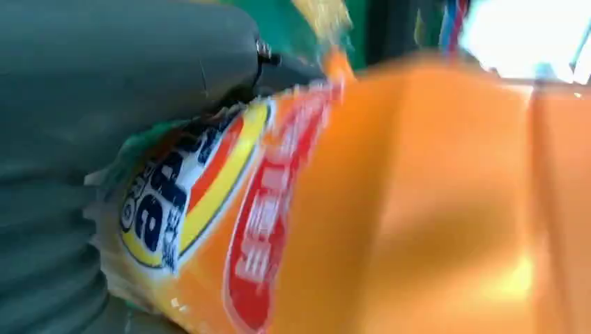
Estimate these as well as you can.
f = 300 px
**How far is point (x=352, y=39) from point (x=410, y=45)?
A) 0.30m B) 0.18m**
B

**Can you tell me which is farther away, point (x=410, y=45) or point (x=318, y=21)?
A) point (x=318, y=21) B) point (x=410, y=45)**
B

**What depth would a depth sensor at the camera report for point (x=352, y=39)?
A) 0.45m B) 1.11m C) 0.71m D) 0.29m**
C

